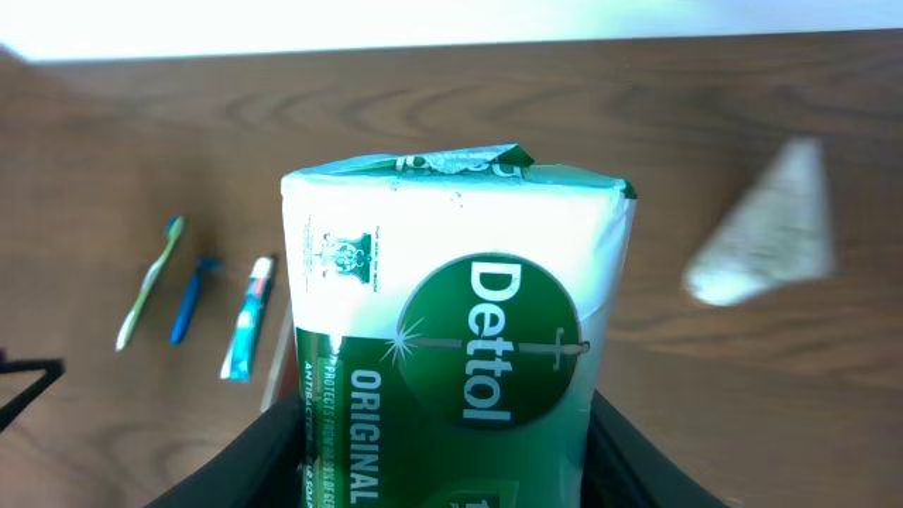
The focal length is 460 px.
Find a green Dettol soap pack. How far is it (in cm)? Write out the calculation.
Location: (456, 246)
Edge pixels: (295, 326), (605, 326)
Size in pixels = 605 - 295 = 310 px
Actual size ≈ 4.7 cm
Distance = focal length · actual size / size in pixels = 460 · 4.7 / 310 = 7.0 cm
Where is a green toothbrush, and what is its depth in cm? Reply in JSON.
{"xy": [177, 223], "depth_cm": 62.5}
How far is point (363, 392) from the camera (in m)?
0.069
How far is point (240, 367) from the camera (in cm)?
53.2
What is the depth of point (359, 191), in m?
0.064
